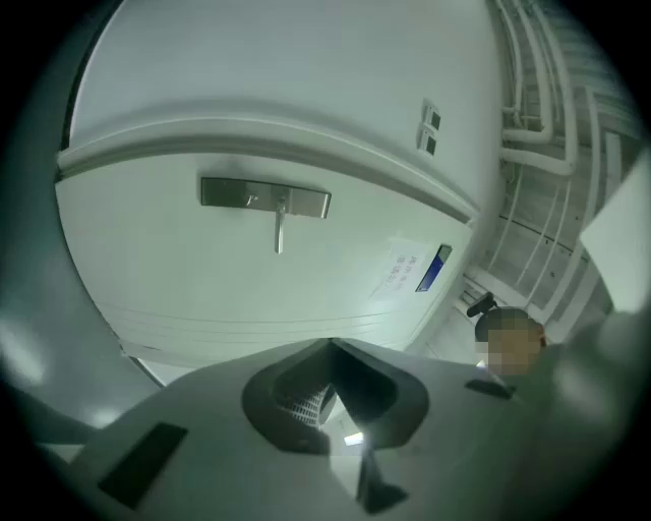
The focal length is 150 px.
- Ignore everything else; how wide is the lock plate?
- 78 mm.
